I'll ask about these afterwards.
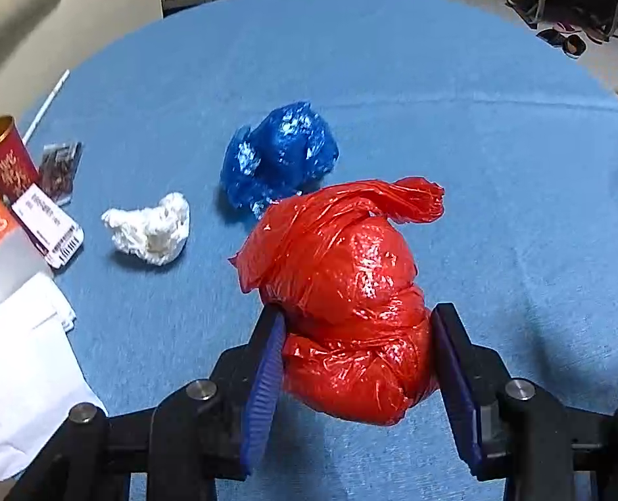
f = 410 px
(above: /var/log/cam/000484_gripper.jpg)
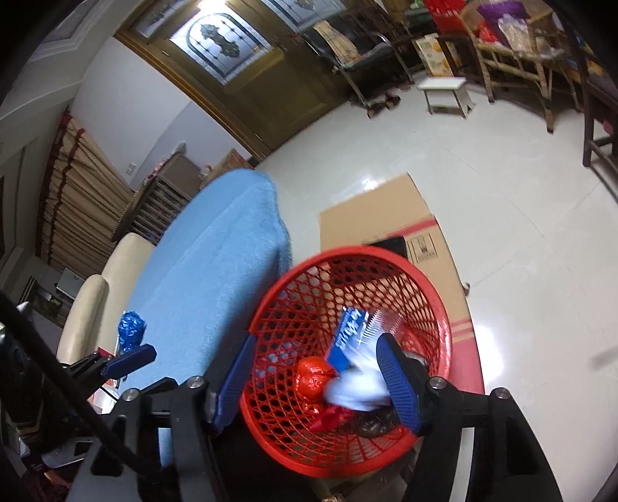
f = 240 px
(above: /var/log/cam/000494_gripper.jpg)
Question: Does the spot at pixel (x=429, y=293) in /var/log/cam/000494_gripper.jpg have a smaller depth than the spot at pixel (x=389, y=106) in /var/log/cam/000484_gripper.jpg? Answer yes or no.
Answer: Yes

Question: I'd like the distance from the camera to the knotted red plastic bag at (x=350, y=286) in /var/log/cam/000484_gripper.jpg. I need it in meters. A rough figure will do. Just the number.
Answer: 0.11

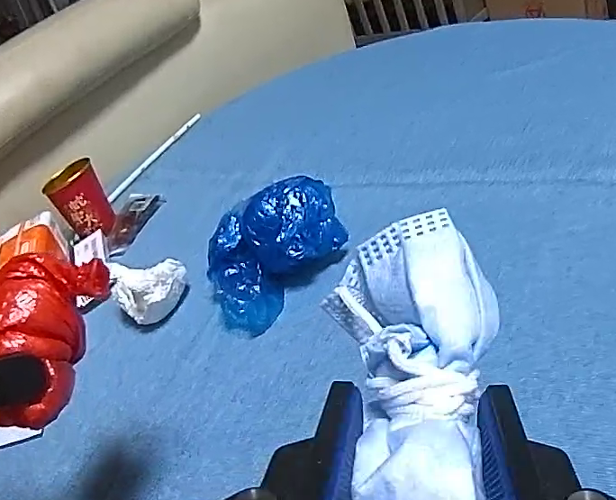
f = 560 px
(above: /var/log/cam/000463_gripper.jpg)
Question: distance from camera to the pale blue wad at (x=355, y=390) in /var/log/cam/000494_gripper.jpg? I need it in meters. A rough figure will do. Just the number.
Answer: 0.22

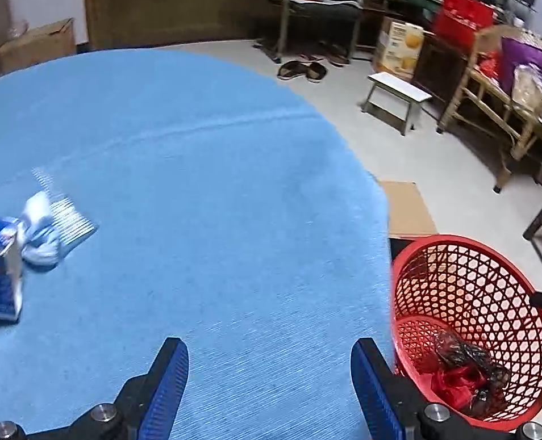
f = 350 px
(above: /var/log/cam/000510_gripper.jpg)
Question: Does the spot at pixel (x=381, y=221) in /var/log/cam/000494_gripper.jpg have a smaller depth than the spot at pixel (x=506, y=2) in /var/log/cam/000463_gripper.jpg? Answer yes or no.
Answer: Yes

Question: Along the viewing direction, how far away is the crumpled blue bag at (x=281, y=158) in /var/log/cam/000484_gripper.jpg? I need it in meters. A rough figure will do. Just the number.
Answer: 0.30

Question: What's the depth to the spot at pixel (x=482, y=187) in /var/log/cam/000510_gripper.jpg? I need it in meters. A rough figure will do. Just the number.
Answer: 1.48

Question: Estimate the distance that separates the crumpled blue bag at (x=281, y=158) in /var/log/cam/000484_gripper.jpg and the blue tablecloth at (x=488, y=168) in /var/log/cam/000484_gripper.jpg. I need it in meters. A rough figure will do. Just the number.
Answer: 0.19

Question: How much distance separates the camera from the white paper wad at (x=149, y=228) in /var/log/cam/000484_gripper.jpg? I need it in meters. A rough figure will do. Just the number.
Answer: 0.29

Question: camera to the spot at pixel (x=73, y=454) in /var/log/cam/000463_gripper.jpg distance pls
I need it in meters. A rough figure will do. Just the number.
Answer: 0.35

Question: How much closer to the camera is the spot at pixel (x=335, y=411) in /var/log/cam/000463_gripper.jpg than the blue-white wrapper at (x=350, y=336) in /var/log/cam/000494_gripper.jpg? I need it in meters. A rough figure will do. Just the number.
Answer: 0.18

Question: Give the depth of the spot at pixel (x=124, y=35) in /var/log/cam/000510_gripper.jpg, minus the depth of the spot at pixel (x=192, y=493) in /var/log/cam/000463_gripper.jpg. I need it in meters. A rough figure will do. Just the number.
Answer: 1.88

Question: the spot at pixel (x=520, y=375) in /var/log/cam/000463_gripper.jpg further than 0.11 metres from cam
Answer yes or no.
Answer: Yes

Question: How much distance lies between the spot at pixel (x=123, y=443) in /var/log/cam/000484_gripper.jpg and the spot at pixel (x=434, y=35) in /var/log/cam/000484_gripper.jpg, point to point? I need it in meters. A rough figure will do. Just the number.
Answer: 0.59

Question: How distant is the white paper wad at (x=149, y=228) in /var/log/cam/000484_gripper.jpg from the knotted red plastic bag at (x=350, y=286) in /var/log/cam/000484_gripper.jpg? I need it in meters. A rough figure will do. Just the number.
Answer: 0.23

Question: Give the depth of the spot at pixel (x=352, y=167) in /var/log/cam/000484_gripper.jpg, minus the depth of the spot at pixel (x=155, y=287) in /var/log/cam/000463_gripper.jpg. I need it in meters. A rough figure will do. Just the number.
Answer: -0.07

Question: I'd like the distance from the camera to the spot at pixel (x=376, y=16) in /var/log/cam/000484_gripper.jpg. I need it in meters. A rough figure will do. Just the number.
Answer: 0.55

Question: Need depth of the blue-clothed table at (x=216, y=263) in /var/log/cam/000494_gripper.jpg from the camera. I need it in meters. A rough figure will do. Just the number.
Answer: 0.34

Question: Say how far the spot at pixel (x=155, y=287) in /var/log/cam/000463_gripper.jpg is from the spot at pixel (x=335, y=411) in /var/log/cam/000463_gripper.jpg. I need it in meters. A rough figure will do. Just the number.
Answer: 0.34

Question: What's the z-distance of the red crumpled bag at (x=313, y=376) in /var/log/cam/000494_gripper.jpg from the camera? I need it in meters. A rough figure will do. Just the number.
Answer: 0.26

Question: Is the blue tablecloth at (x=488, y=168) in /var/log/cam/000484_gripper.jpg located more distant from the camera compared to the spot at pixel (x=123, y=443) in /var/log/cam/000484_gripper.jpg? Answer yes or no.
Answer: Yes

